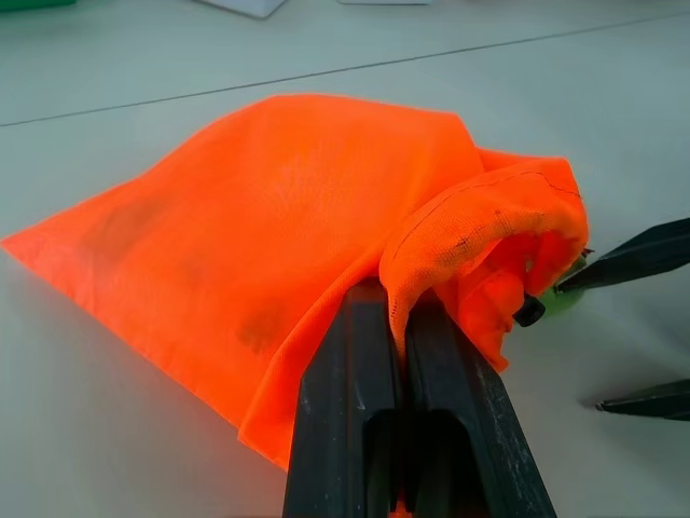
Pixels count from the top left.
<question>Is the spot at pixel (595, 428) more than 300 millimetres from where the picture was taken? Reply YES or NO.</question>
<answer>NO</answer>
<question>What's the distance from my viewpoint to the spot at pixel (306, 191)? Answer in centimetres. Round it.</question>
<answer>around 13 centimetres</answer>
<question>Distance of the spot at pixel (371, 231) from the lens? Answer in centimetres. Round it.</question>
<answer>around 11 centimetres</answer>
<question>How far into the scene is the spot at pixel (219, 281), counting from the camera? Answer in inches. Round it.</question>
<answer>around 5 inches</answer>
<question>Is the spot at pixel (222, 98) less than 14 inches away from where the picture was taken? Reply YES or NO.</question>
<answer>YES</answer>
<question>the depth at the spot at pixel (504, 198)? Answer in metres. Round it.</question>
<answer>around 0.09 metres</answer>
